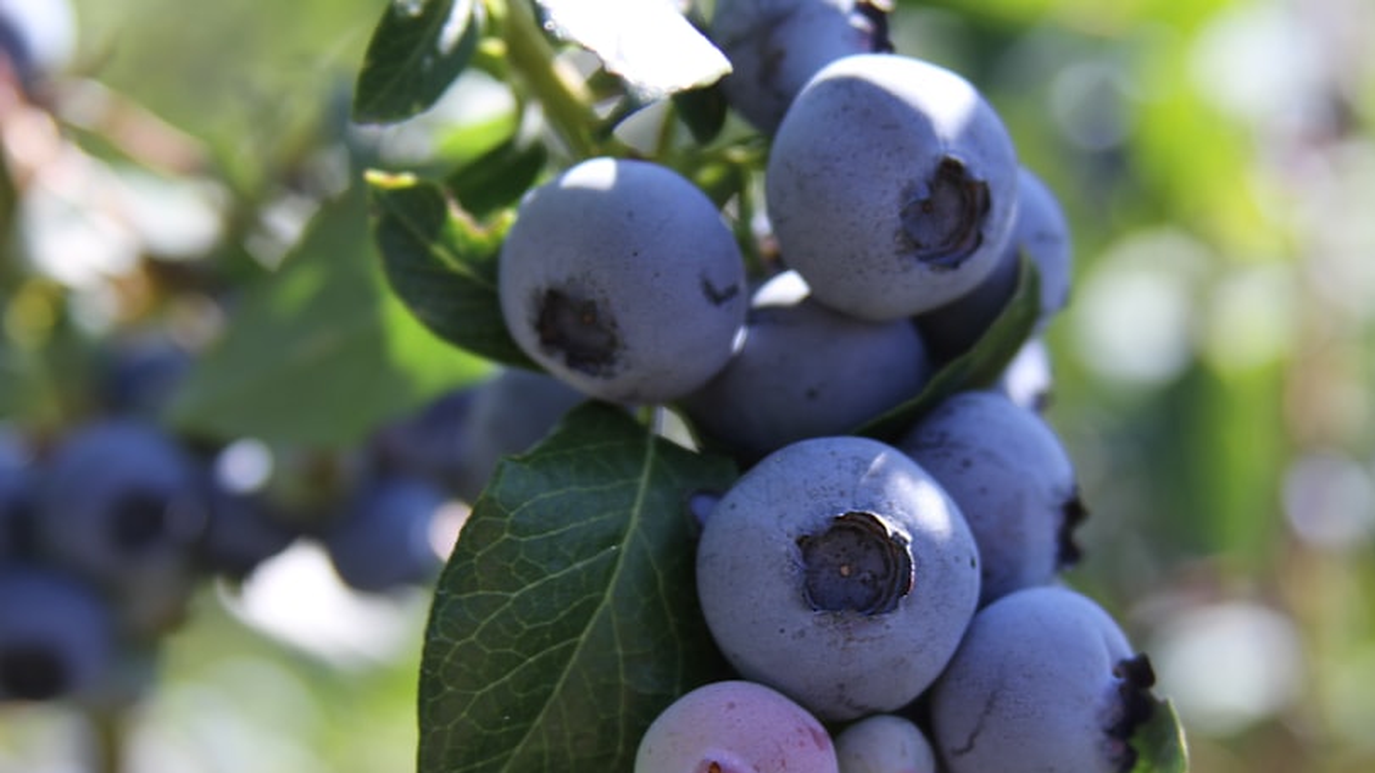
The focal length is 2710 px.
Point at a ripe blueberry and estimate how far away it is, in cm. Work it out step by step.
Position in the image: (806, 373)
Edge pixels: (685, 411), (919, 339)
Size in the image = √((919 − 685)² + (411 − 339)²) = 245 px
Actual size ≈ 1.4 cm
Distance = focal length × actual size ÷ size in the image = 2710 × 1.4 ÷ 245 = 15.5 cm
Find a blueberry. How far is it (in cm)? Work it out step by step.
Position in the image: (838, 575)
Edge pixels: (729, 490), (943, 663)
Size in the image = √((943 − 729)² + (663 − 490)²) = 275 px
Actual size ≈ 1.5 cm
Distance = focal length × actual size ÷ size in the image = 2710 × 1.5 ÷ 275 = 14.8 cm
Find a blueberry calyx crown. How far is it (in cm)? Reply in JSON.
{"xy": [1133, 704], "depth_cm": 15.7}
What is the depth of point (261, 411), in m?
0.20
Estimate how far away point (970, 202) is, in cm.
15.7
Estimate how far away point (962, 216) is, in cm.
15.8
